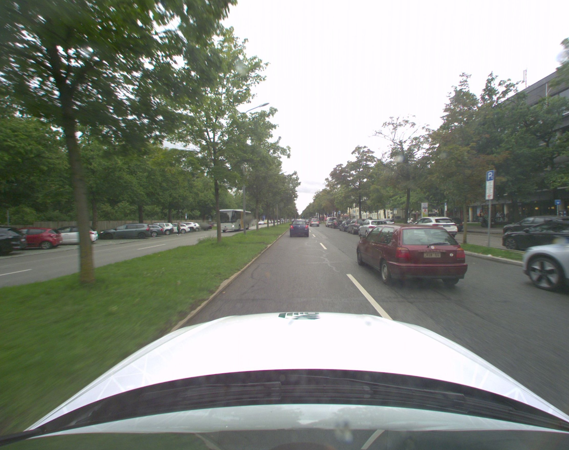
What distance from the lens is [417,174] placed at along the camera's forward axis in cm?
1714

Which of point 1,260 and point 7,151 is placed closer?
point 1,260

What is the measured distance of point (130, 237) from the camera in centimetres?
2675

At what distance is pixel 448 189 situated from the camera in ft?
43.4

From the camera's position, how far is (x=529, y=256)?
18.0ft

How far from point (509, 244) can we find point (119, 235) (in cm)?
3113

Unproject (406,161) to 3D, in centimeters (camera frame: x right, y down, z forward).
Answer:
(938, -484, 1851)

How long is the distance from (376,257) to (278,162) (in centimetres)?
865

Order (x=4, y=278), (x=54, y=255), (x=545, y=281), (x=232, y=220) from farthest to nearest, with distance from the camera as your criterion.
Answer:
(x=232, y=220) > (x=54, y=255) > (x=4, y=278) > (x=545, y=281)

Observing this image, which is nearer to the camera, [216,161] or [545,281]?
[545,281]

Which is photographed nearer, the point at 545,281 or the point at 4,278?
the point at 545,281

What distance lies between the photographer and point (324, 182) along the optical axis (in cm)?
5441

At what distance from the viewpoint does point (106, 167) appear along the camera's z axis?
24.6 metres

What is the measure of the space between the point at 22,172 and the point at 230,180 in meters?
18.5

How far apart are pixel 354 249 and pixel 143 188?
2832 cm

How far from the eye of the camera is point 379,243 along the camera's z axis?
6250 millimetres

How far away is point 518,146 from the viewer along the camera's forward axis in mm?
23653

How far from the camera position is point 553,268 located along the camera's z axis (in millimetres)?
4945

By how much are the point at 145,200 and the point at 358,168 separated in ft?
88.3

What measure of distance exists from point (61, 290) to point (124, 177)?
25632 millimetres

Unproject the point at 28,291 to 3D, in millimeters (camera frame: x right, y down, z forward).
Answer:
(-4934, 1265, 5078)

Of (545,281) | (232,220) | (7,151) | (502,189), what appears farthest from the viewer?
(232,220)

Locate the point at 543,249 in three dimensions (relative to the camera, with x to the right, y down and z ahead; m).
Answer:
(5.67, 0.54, 5.18)
